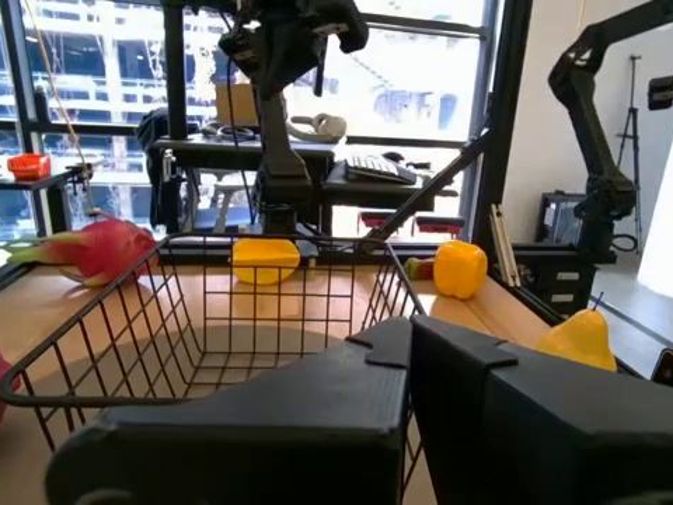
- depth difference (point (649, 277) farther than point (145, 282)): 2.2 m
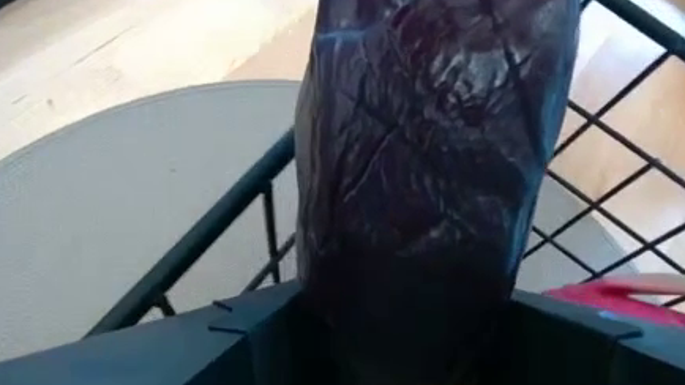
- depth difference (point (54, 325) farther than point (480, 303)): 0.1 m
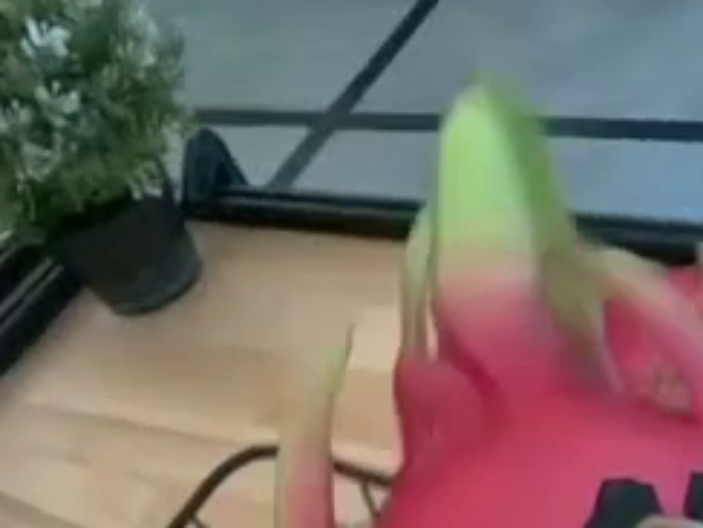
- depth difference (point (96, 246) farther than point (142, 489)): 0.1 m
